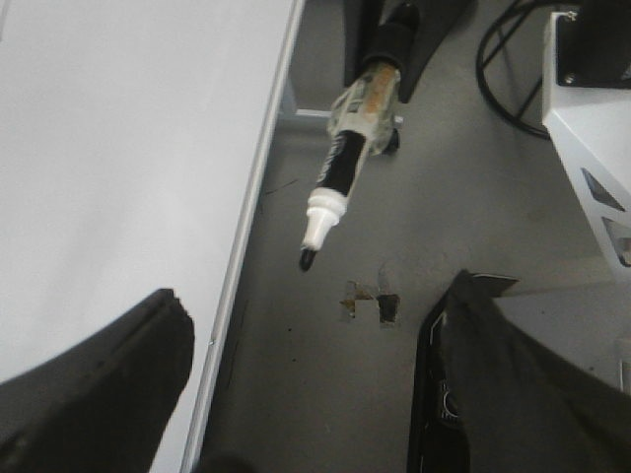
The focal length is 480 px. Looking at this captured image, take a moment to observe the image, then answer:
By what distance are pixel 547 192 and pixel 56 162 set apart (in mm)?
1117

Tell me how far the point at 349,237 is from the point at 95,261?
857 mm

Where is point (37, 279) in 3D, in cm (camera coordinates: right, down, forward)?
(-19.2, 4.5, 33.6)

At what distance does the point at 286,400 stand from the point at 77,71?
867 millimetres

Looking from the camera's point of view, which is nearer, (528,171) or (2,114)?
(2,114)

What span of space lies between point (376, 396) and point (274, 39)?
0.784 meters

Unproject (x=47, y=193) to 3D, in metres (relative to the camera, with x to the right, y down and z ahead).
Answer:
(-0.191, -0.015, 0.346)

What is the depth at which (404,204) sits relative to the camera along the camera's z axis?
1.207 metres

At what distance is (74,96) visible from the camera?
1.211 ft

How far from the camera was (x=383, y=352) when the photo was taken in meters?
1.078

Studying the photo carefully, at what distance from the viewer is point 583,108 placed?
43.3 centimetres

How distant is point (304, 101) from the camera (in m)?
1.341

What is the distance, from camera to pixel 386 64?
207 millimetres

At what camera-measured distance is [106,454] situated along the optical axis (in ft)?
0.262

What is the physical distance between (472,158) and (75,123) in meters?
1.047

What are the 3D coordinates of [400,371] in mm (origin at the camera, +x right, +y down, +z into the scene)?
(184, 343, 1057)

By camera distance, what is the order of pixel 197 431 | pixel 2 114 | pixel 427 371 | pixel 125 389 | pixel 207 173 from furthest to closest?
pixel 427 371
pixel 207 173
pixel 197 431
pixel 2 114
pixel 125 389

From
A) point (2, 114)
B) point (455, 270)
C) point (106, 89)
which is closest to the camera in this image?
point (2, 114)

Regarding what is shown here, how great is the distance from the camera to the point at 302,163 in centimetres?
128.1

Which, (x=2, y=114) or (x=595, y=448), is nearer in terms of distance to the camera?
(x=595, y=448)

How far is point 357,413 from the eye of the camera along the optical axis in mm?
1036

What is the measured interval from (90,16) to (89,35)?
0.056 feet

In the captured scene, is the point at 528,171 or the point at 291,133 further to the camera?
the point at 291,133
